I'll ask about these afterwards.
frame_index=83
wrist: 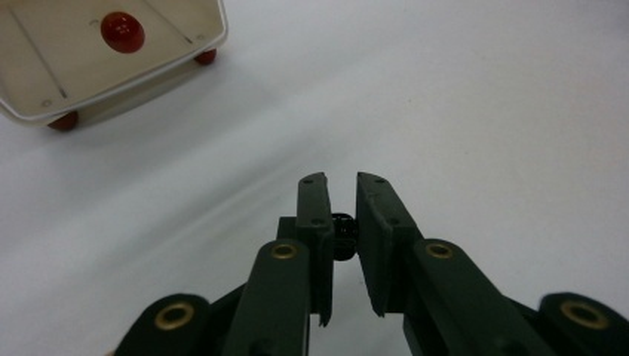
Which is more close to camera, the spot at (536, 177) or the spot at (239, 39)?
the spot at (536, 177)
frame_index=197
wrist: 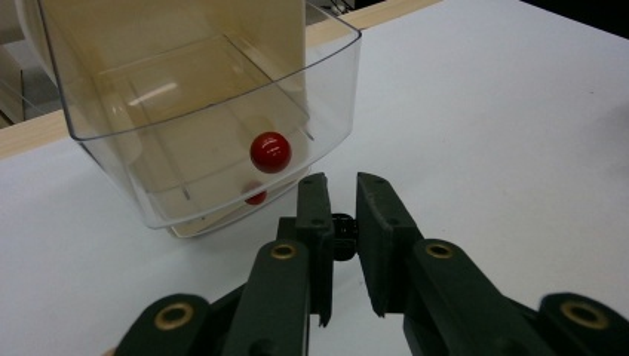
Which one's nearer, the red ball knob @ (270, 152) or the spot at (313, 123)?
the red ball knob @ (270, 152)
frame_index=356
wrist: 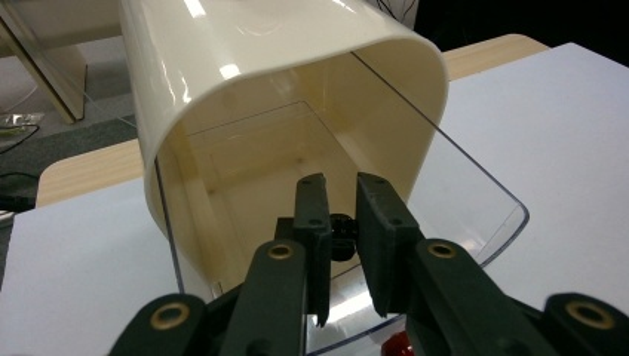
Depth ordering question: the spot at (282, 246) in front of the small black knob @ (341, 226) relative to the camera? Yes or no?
yes
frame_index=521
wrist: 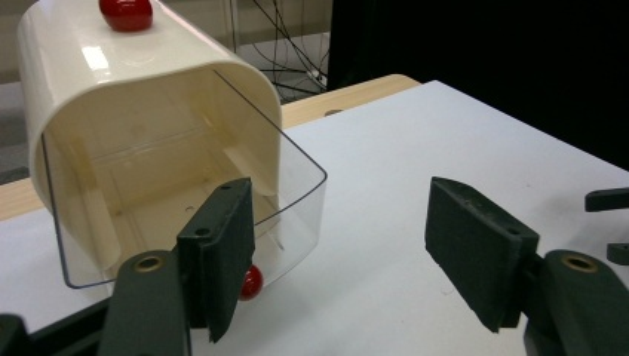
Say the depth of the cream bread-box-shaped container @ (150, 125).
approx. 306 millimetres
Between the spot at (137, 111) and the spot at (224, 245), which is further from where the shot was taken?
the spot at (137, 111)
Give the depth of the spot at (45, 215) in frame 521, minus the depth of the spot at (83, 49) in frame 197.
99 millimetres
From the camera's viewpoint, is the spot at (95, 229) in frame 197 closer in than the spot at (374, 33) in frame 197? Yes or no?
yes
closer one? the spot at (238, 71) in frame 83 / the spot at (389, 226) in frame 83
the spot at (389, 226) in frame 83
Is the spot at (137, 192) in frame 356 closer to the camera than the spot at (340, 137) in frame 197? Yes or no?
no
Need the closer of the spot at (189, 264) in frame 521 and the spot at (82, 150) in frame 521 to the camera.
the spot at (189, 264) in frame 521
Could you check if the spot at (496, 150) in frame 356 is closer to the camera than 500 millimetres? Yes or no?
yes
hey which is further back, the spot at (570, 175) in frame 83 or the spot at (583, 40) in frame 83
the spot at (583, 40) in frame 83
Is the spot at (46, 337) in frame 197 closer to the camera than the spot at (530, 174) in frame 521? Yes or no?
yes
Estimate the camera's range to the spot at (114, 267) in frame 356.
approx. 282 millimetres
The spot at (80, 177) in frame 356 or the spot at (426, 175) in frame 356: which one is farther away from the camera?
the spot at (80, 177) in frame 356
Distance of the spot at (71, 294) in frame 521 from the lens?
approx. 283 millimetres
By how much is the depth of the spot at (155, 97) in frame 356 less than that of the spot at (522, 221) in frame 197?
170 millimetres
